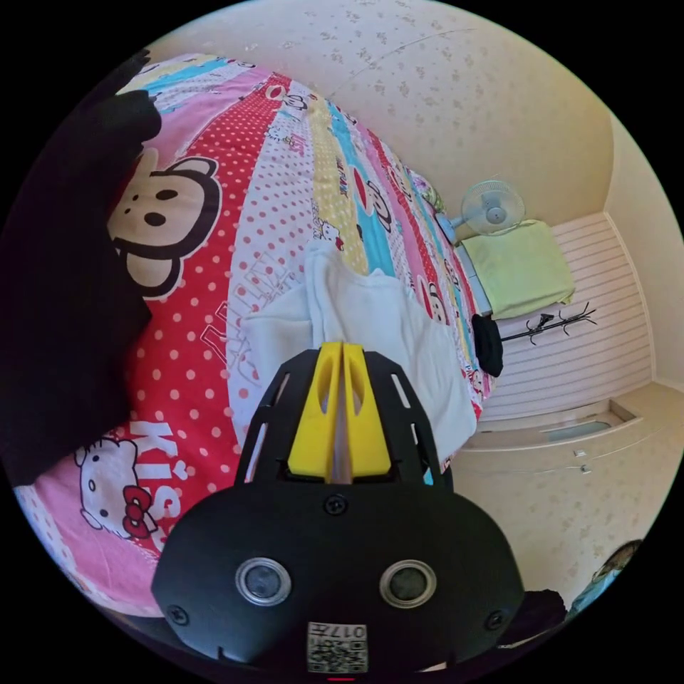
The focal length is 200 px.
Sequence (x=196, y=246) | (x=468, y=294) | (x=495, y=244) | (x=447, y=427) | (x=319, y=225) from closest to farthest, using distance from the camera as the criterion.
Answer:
(x=196, y=246), (x=319, y=225), (x=447, y=427), (x=468, y=294), (x=495, y=244)

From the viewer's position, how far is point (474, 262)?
1823mm

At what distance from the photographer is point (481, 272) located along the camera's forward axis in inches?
70.19

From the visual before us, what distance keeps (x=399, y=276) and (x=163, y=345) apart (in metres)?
0.444

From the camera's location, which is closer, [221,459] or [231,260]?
[221,459]

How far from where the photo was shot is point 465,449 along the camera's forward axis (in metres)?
1.655

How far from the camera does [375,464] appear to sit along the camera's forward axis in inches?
2.46

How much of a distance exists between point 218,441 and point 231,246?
17.8cm

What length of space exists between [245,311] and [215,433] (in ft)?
0.353

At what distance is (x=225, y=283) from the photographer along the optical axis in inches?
6.27

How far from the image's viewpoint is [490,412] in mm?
2110

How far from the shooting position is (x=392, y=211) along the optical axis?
0.538 m

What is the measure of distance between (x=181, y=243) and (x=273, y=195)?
142 mm

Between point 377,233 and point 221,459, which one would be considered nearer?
point 221,459

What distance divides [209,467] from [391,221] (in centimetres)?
63.5

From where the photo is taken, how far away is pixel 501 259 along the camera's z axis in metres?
1.615

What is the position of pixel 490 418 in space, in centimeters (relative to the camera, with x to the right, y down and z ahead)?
(189.6, 90.2, 210.4)

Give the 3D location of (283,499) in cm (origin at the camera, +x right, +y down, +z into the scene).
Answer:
(-1.7, 4.3, 4.6)

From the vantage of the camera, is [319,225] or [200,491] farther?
[319,225]

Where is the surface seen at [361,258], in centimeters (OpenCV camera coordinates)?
(3.0, -15.4, 32.2)

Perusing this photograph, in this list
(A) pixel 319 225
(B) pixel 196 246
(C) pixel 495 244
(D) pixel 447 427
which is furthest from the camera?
(C) pixel 495 244

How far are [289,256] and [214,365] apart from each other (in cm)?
14.3

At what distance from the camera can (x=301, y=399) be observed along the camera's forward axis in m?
0.084
